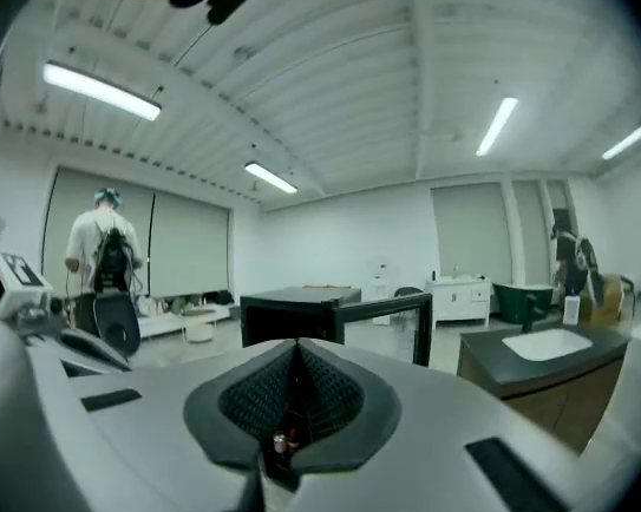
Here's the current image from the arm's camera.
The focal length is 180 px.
| the surface at [439, 347] vs the surface at [403, 238] farther | The surface at [403, 238]. |
| the surface at [331, 243] farther than the surface at [438, 326] by | 4.1 ft. |
| the surface at [195, 234] depth | 10.1 ft. |
| lens-to-surface at [373, 250] distance | 11.7 ft. |
